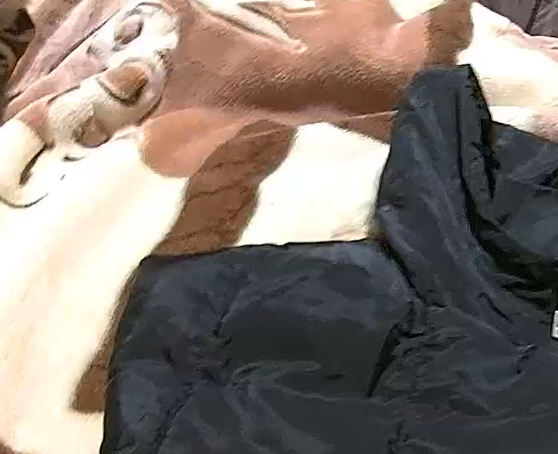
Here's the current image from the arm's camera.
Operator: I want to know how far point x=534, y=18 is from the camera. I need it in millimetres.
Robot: about 2642 millimetres
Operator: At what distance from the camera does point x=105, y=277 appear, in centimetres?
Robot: about 33.0 centimetres
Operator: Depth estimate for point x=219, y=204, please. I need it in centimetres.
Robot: about 39.5 centimetres
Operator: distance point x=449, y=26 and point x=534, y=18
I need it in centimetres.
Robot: about 260.7 centimetres
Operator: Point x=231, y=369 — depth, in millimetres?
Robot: about 219 millimetres
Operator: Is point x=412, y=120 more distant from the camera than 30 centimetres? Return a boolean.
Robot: true
